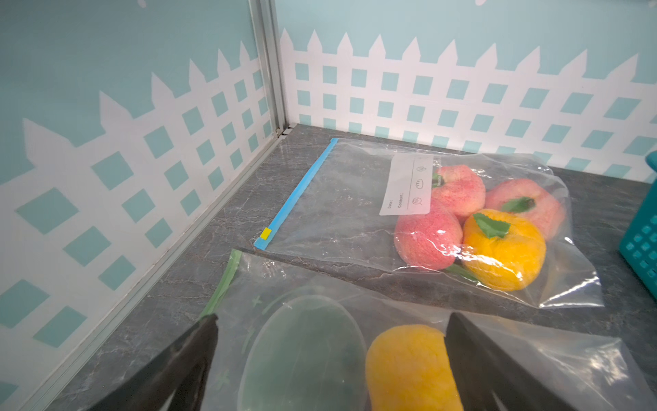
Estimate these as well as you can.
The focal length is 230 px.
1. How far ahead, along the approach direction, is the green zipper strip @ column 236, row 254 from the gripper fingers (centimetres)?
14.7 cm.
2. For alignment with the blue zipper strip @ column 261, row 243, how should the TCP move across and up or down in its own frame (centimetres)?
8.5 cm left, then 8.4 cm down.
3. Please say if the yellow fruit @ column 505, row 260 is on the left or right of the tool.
Right.
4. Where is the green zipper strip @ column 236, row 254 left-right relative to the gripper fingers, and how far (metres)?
0.110 m left.
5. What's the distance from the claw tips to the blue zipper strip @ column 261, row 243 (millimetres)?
204 mm.
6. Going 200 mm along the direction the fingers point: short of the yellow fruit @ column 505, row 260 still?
Nope.
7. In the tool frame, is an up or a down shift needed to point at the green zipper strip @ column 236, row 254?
Down.
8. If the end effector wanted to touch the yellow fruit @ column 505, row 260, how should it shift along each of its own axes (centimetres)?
15.3 cm right, then 4.9 cm down, then 9.5 cm forward.
